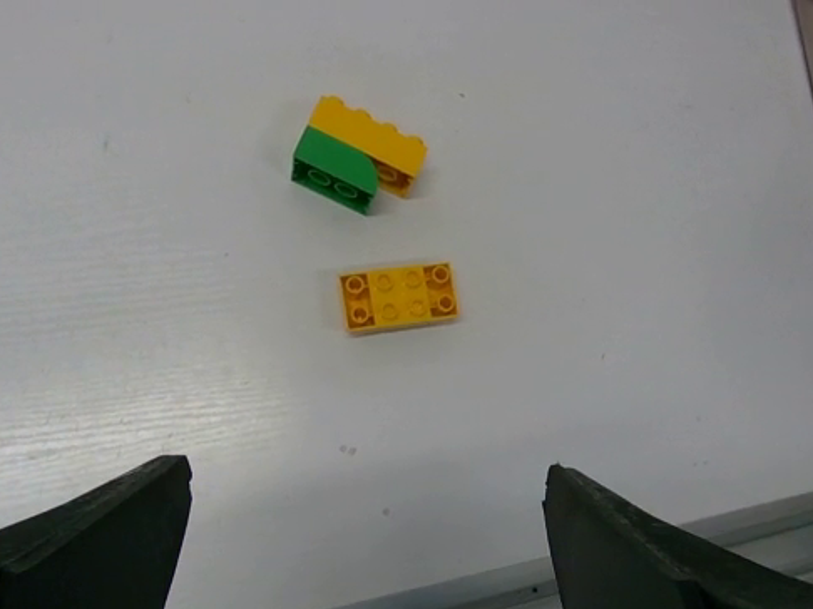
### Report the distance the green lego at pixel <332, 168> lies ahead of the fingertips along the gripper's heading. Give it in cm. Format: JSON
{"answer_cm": 23.1}

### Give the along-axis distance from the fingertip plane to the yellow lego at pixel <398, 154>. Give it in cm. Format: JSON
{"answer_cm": 24.4}

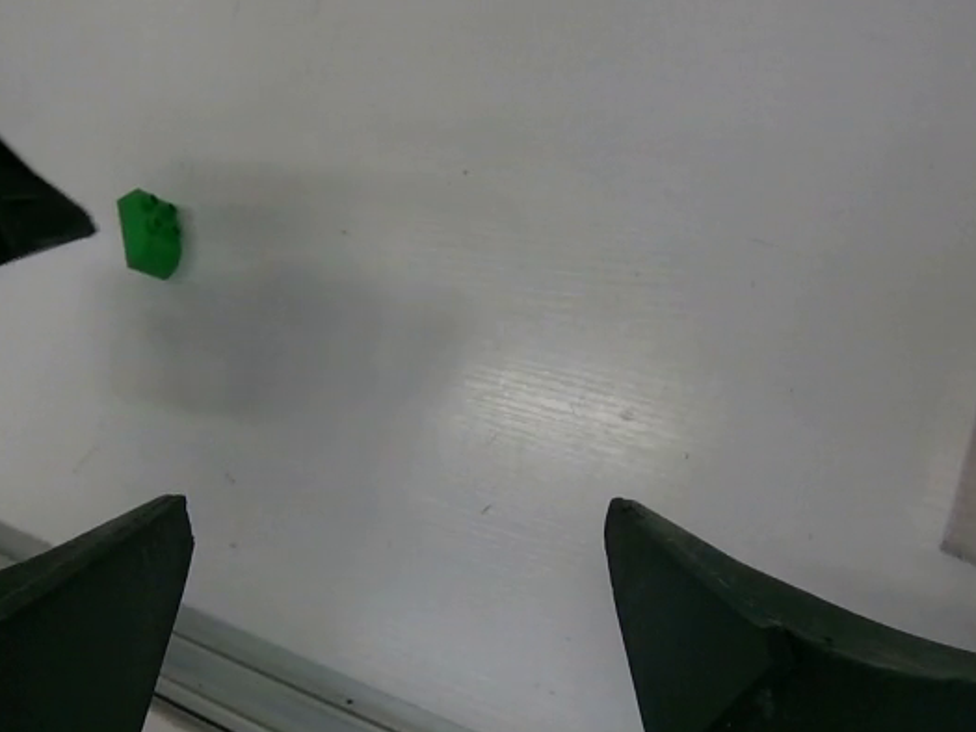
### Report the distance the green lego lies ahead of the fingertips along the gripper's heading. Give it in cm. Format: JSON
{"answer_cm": 30.3}

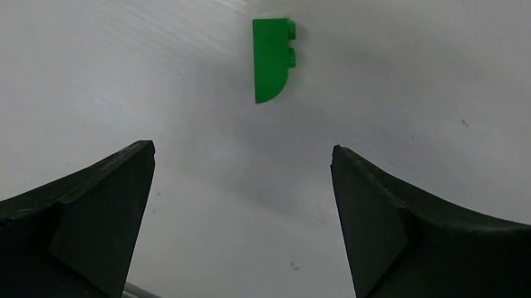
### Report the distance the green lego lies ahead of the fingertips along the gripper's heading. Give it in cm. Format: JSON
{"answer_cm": 7.4}

